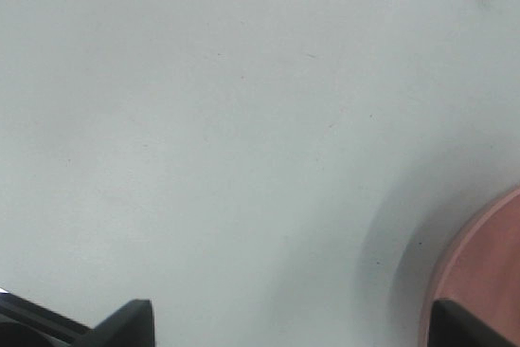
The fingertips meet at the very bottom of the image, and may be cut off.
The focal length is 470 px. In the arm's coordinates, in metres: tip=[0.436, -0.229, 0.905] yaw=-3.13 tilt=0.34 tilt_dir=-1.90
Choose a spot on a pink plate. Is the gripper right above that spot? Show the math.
Pink plate: at (488, 267)
Going straight down, the gripper lands at: (256, 252)
Gap right in the picture ≈ 0.134 m
Gap up in the picture ≈ -0.009 m
Picture right, in the arm's axes = (cos(yaw), sin(yaw)) = (cos(-3.13), sin(-3.13)) = (-1.000, -0.012)
Picture up, in the arm's axes = (-sin(yaw), cos(yaw)) = (0.012, -1.000)
Move = gap right × picture right + gap up × picture up = 0.134 × (-1.000, -0.012) + (-0.009) × (0.012, -1.000) = (-0.134, 0.007) m
Goal = tip + move = (0.436, -0.229) + (-0.134, 0.007) = (0.302, -0.222) m
Length of the move = √((-0.134)² + 0.007²) = 0.134 m
Lined up (within 0.02 m)? 0.134 ≥ 0.02, so no
